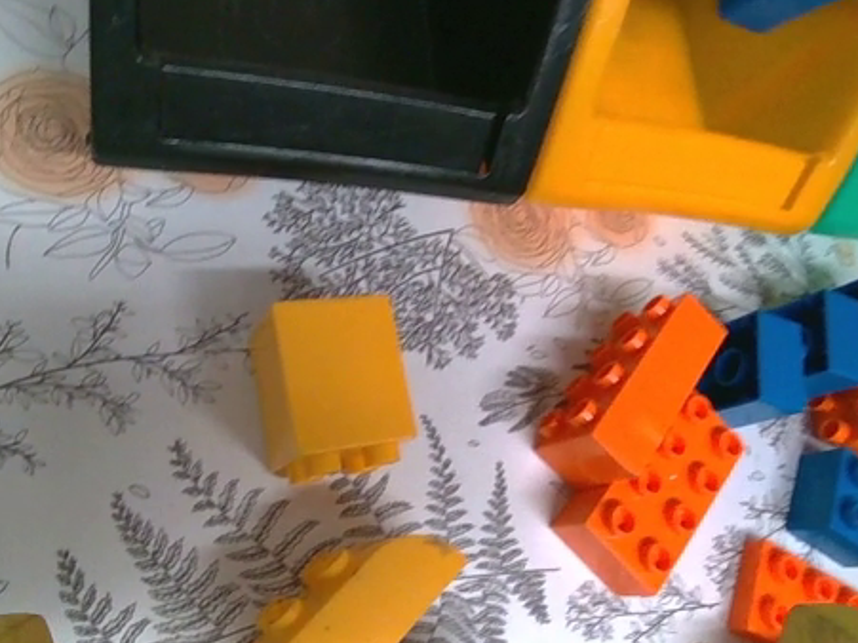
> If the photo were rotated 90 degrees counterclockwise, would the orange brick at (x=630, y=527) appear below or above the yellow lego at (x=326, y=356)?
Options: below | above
above
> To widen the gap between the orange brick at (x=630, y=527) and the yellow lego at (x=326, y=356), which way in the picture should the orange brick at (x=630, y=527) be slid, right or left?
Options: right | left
right
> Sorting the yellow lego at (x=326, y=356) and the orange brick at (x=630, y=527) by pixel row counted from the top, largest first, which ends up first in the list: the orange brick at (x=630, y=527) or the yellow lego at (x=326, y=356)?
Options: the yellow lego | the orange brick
the orange brick
